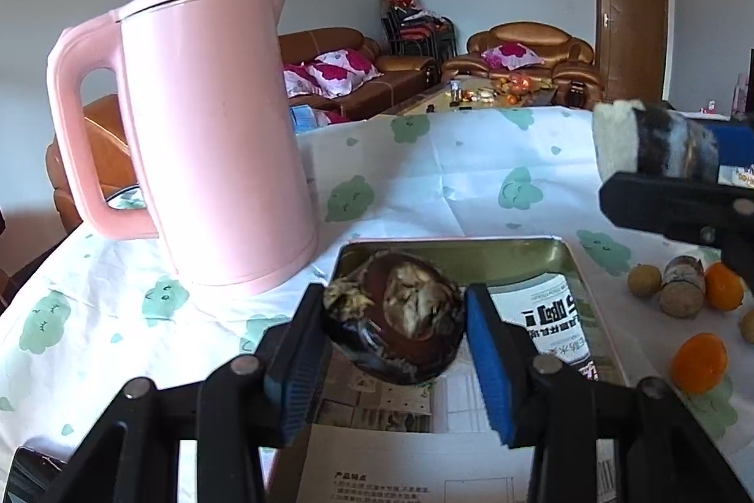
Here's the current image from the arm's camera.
[request] If the tall pink kettle slides left in the image, does the sideways gap between it and the dark round fruit at (395, 316) get smaller?
[reply] No
[request] Using column numbers that increase to the right, is the column of the tall pink kettle the smaller number compared with the dark round fruit at (395, 316)?
[reply] Yes
[request] When painting this scene from back to front, would the dark round fruit at (395, 316) be painted after the tall pink kettle?
[reply] Yes
[request] Moving straight at a fixed speed, which of the dark round fruit at (395, 316) or the tall pink kettle would take the camera fewer seconds to touch?
[reply] The dark round fruit
